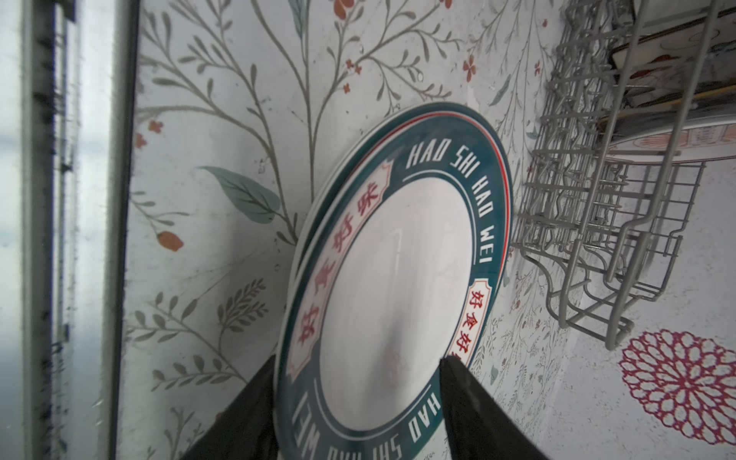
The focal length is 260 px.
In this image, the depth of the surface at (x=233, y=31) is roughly 3.8 inches.
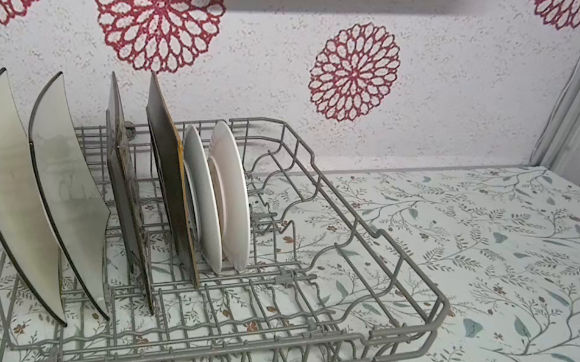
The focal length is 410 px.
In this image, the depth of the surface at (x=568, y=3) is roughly 35.9 inches.
